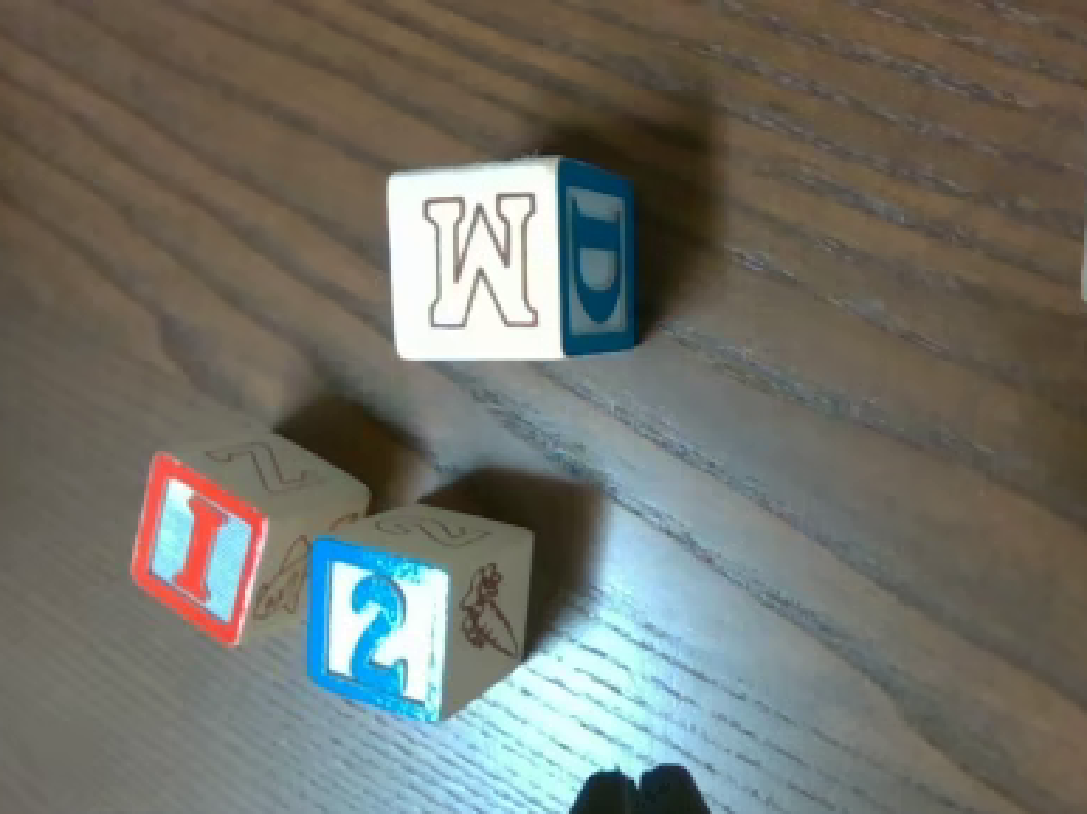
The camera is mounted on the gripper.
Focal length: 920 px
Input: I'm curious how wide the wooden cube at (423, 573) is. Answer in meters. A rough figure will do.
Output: 0.04 meters
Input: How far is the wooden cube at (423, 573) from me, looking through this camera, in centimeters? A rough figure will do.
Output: 15 centimeters
